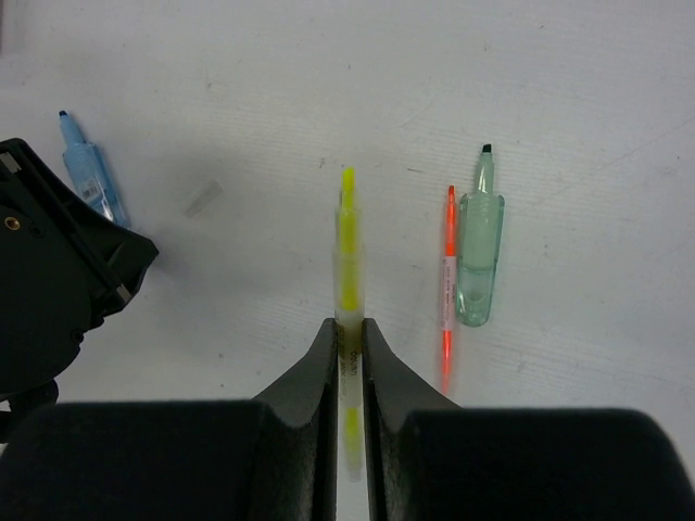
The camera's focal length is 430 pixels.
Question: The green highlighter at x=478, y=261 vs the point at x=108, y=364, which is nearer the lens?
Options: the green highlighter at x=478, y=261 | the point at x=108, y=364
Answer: the green highlighter at x=478, y=261

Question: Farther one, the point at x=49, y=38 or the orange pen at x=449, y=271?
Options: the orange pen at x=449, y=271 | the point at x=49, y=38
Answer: the point at x=49, y=38

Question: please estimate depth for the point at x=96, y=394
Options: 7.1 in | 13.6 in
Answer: 13.6 in

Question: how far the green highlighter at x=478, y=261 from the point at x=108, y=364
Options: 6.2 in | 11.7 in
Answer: 11.7 in

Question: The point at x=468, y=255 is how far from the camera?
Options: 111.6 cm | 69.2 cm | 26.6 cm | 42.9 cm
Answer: 26.6 cm

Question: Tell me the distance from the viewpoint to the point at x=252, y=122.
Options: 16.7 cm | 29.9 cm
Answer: 29.9 cm

